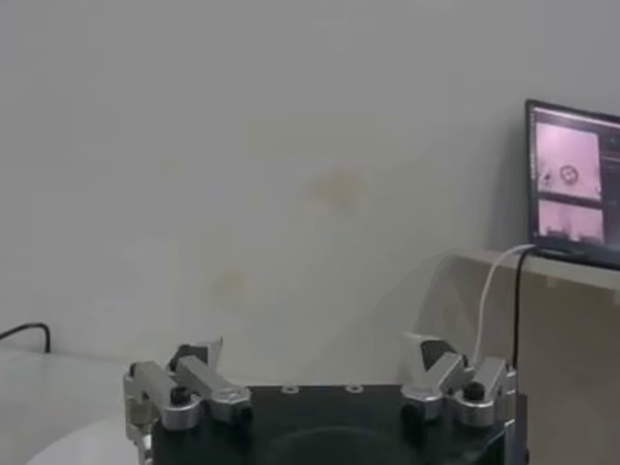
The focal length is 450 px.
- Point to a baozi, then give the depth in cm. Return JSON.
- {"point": null, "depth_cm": null}
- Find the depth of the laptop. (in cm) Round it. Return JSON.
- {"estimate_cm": 73}
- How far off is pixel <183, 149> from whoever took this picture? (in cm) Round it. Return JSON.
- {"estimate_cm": 68}
